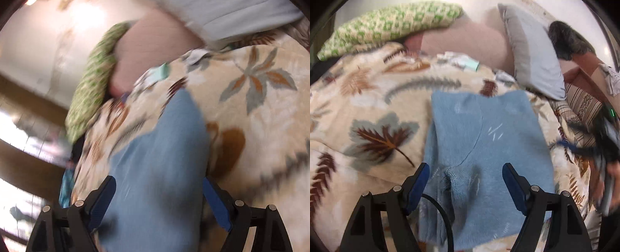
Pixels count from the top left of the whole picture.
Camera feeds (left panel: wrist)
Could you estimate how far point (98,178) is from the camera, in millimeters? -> 430
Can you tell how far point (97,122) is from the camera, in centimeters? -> 69.6
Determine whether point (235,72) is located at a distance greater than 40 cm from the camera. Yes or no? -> No.
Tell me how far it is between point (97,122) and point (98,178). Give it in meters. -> 0.366
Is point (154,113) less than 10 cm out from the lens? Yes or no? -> No.
